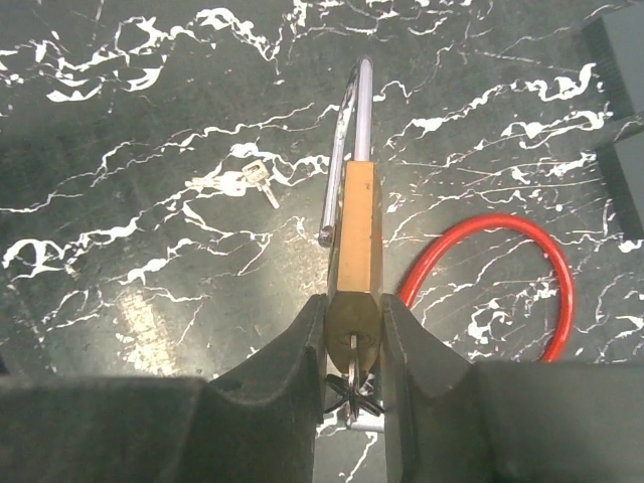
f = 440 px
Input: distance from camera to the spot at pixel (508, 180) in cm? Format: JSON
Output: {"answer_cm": 39.7}
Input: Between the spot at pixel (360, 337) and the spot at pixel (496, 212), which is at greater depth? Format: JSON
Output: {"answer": "spot at pixel (496, 212)"}
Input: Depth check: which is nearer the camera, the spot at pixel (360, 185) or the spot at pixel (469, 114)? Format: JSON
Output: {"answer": "spot at pixel (360, 185)"}
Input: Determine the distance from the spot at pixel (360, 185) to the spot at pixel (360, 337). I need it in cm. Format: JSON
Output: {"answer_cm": 4.3}
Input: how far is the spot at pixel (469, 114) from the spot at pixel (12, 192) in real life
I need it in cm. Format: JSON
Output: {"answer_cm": 36.8}
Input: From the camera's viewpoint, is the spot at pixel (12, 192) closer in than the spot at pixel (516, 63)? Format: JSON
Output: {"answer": true}
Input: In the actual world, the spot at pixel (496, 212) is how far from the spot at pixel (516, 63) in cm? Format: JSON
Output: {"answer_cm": 14.6}
